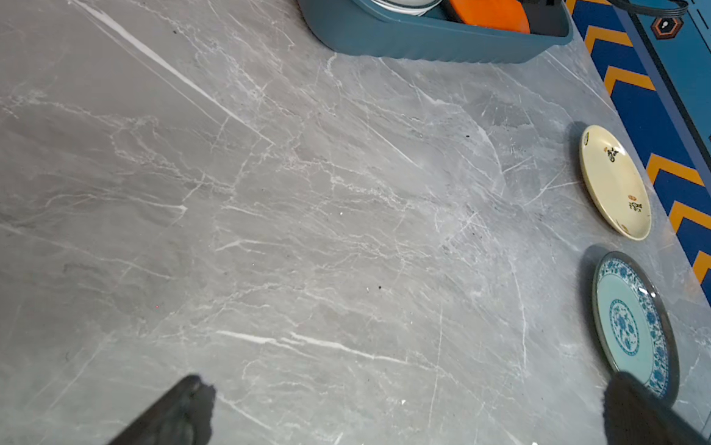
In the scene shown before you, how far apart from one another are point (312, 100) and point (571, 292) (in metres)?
0.31

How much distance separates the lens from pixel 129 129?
0.24 meters

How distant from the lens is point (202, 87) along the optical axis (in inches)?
10.68

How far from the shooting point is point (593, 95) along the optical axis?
589 millimetres

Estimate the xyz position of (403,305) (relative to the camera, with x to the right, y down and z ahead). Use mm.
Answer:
(36, 54, 302)

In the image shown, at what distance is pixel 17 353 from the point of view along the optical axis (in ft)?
0.66

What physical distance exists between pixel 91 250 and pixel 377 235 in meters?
0.17

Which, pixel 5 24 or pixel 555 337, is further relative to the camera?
pixel 555 337

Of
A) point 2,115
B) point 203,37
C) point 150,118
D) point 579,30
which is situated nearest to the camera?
point 2,115

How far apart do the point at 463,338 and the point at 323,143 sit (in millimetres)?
175

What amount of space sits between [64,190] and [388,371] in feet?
0.67

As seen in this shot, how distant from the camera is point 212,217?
25.4 centimetres

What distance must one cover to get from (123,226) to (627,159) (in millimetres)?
603

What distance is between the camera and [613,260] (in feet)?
1.47

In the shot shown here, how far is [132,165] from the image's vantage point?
0.24 meters

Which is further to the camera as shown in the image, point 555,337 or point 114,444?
point 555,337

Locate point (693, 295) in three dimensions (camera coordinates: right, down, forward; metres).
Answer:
(0.493, 0.099, 0.557)

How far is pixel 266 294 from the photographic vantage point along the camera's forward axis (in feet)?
0.84

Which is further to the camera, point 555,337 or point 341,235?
point 555,337

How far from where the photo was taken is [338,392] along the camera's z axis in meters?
0.26

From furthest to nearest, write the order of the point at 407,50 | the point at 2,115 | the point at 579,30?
the point at 579,30 > the point at 407,50 > the point at 2,115

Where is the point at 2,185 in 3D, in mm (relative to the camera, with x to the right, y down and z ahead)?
(-161, -18, 212)

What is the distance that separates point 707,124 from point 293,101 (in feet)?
2.18
